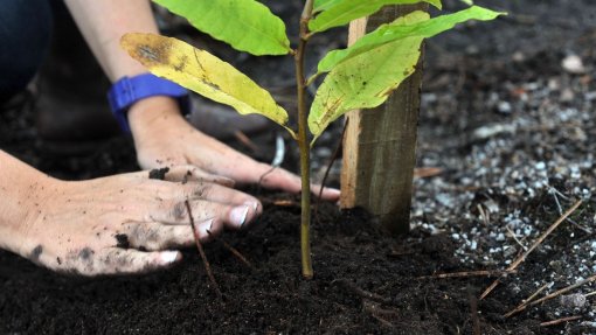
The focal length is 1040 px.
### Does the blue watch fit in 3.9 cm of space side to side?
No

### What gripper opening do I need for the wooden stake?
About 5.1 cm

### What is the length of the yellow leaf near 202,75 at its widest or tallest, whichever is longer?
About 12.1 cm

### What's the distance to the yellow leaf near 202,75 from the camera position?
About 64.9 cm

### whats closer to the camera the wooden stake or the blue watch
The wooden stake

